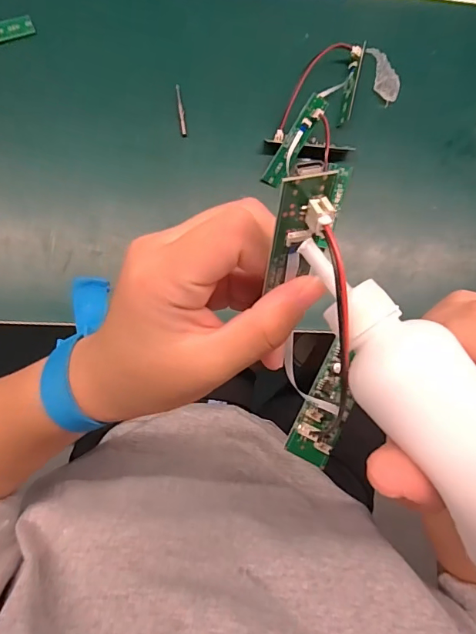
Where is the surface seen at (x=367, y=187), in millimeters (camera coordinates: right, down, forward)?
(126, -126, 416)

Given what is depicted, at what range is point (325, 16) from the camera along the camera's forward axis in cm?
42.6

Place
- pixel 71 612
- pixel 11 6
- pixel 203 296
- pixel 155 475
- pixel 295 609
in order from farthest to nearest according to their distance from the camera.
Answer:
1. pixel 11 6
2. pixel 155 475
3. pixel 295 609
4. pixel 71 612
5. pixel 203 296

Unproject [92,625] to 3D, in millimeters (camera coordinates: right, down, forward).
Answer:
(-70, 147, 205)

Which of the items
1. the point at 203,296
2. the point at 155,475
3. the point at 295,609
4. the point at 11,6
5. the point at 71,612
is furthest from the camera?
the point at 11,6

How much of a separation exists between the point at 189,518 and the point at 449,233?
0.354m

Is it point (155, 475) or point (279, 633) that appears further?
point (155, 475)

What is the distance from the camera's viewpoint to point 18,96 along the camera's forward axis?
0.386 meters

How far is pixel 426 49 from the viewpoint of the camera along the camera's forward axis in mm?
435

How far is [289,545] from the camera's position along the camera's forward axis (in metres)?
0.269

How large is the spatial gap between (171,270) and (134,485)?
208 mm

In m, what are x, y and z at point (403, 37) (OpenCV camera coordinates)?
(0.167, -0.282, 0.432)

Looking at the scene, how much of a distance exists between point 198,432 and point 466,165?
0.377 metres

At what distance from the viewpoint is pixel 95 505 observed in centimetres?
26.5

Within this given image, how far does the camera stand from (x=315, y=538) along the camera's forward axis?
0.916 ft

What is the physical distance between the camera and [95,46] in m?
0.398

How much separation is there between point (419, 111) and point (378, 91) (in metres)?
0.046

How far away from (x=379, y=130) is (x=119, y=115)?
25.1 centimetres

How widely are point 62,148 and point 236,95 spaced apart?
0.170 m

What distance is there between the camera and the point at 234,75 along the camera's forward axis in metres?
0.411

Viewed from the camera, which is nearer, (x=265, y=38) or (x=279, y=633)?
(x=279, y=633)

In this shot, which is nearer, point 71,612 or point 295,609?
point 71,612

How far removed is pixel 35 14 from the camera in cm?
39.4
